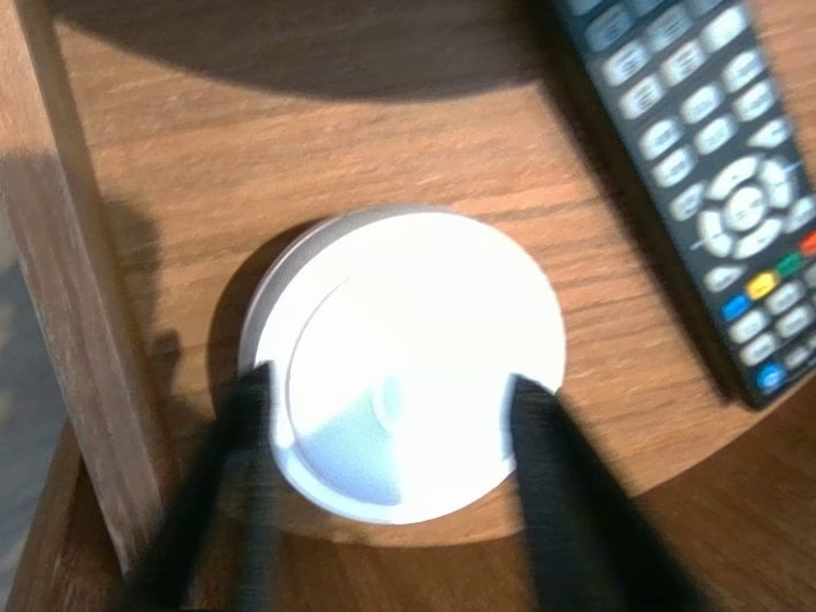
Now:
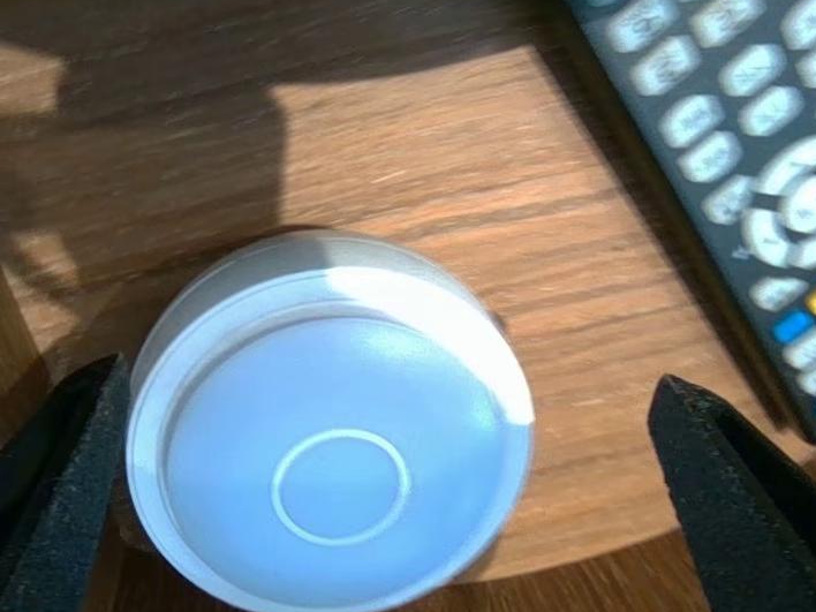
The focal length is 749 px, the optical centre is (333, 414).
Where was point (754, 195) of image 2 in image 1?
[705, 199]
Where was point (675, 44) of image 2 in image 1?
[649, 80]
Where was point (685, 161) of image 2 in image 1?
[656, 171]
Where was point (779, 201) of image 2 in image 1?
[723, 204]
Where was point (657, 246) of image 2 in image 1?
[629, 244]
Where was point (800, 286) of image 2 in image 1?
[740, 274]
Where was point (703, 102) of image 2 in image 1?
[669, 125]
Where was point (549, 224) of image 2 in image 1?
[549, 223]
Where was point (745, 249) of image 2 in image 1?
[700, 242]
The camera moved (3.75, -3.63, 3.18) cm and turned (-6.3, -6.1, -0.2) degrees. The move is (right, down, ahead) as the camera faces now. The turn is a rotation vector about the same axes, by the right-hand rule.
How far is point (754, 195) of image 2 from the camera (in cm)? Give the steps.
Same point in image 1: (705, 199)
Lens distortion: small
Corrected for the turn = (705, 199) rotated by (6.3, 6.1, 0.2) degrees = (830, 91)
Disparity in y = 91 - 195 = -104 px
Pixels from centre = 91 - 414 = -323 px
Depth = (focal length * move down - pixels from centre * move ahead) / disparity = (749 * (-3.63) - (-323) * 3.18) / (-104) = (-2718.87 - (-1027.14)) / (-104) = -1691.73 / (-104) = 16.3 cm
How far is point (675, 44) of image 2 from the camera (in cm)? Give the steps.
Same point in image 1: (649, 80)
Lens distortion: small
Corrected for the turn = (649, 80) rotated by (6.3, 6.1, 0.2) degrees = (772, -45)
Disparity in x = 772 - 675 = 97 px
Pixels from centre = 772 - 333 = 439 px
Depth = (focal length * move right - pixels from centre * move ahead) / disparity = (749 * 3.75 - 439 * 3.18) / 97 = (2808.75 - 1396.02) / 97 = 1412.73 / 97 = 14.6 cm
